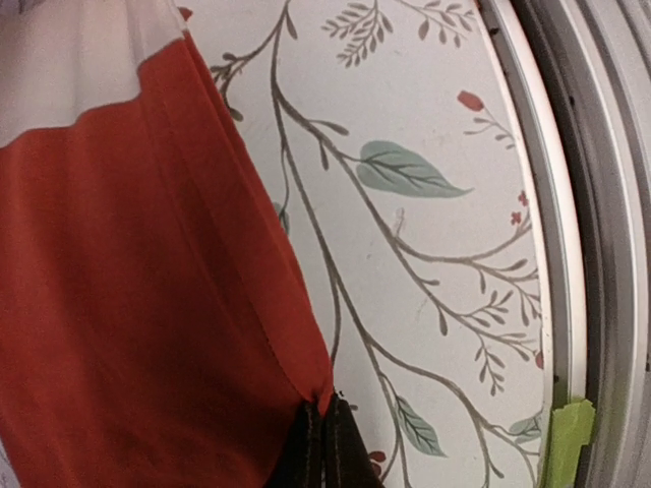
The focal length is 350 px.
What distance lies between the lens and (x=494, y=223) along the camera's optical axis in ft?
0.312

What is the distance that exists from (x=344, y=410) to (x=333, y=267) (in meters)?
0.039

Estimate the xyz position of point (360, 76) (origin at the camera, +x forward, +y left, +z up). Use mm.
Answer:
(97, -11, 49)

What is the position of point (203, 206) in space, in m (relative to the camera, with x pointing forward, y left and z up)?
(0.095, 0.034, 0.009)

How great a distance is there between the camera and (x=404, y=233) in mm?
96

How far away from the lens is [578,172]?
0.366 ft

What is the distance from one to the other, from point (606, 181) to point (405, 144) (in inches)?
3.29

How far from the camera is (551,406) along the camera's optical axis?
0.112 m

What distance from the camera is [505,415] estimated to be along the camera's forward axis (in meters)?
0.095

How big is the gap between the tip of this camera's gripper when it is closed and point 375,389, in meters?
0.017

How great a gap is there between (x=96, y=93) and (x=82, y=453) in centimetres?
13.5

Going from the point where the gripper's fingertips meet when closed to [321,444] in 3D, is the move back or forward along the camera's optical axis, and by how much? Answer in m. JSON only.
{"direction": "back", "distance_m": 0.019}

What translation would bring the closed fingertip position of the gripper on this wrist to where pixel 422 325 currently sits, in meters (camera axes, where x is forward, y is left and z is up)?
(0.003, -0.029, 0.027)

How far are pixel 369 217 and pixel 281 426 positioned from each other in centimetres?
6.6

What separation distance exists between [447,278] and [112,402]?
0.116 m

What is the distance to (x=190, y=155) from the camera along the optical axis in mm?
96

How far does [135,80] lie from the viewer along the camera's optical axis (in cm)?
9.8

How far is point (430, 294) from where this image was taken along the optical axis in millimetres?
96

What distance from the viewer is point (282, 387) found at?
3.62 inches

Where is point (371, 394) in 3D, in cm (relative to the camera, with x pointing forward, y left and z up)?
(9.7, -1.5, -4.7)

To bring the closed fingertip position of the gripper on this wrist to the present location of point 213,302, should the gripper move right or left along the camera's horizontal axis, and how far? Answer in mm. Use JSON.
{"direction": "left", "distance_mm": 31}

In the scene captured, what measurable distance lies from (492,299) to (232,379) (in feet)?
0.265
